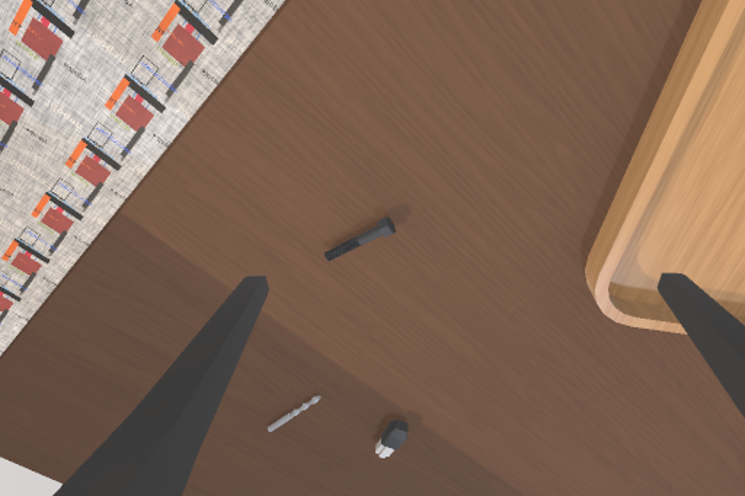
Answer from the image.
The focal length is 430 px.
**What planar nudge makes the fingers point straight at the drill bit @ (294, 413)? Answer in millimetres.**
Left 106 mm, down 211 mm.

**How far away does the drill bit @ (294, 413) sit from the point where this was shot? Answer in millimetres.**
About 326 mm.

**Looking at the image, how far left or right of the fingertips is the point at (464, 322)? Answer in millimetres.**
Right 17 mm.

**How far away along the pointing direction is the bolt @ (363, 239) from the gripper fingertips? Answer in millimetres.**
About 107 mm.

**How far forward is the plug @ (392, 438), measured from the fingertips along where the gripper points? Answer in millimetres.**
About 107 mm.

